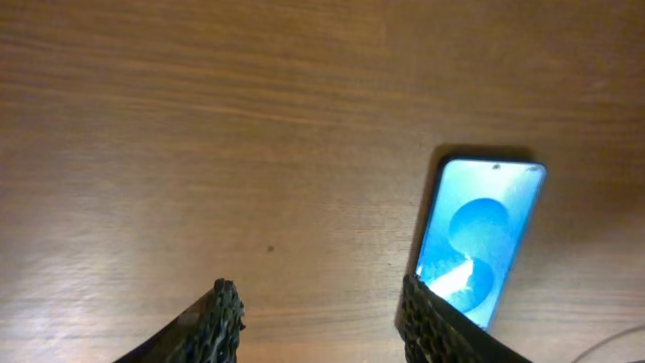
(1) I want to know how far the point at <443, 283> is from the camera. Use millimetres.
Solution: ~246 millimeters
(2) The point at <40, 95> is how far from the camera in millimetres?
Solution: ~171 millimeters
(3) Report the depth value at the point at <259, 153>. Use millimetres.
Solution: ~199 millimeters
